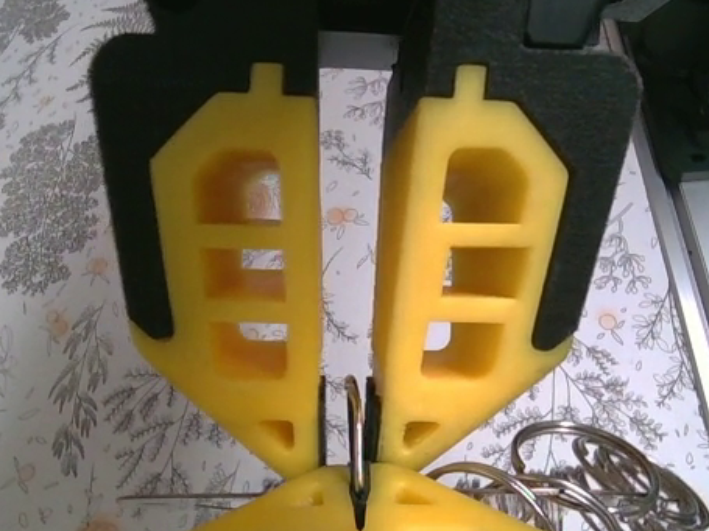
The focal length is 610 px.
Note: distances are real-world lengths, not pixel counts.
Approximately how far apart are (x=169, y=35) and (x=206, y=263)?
2.8cm

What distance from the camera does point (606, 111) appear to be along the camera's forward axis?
0.239 ft

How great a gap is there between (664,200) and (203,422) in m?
0.301

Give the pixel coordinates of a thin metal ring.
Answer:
(354, 422)

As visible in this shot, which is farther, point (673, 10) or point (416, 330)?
point (673, 10)

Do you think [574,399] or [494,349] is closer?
[494,349]

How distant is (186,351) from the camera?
83 mm

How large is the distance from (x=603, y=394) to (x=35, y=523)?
313mm

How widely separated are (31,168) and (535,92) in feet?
1.551

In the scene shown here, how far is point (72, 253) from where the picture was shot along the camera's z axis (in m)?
0.413

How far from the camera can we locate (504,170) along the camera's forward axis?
0.077 m

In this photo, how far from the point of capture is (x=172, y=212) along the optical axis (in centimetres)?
7.6

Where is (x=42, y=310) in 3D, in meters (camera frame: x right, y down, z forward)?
(-0.204, 0.030, 0.393)

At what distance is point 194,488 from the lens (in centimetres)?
32.2

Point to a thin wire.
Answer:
(187,492)

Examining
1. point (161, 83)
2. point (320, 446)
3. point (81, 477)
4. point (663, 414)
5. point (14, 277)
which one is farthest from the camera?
point (14, 277)

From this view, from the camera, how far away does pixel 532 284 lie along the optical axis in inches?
3.19

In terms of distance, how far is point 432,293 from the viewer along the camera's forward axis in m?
0.081

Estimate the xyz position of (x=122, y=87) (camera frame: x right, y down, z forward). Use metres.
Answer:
(-0.027, -0.021, 0.070)
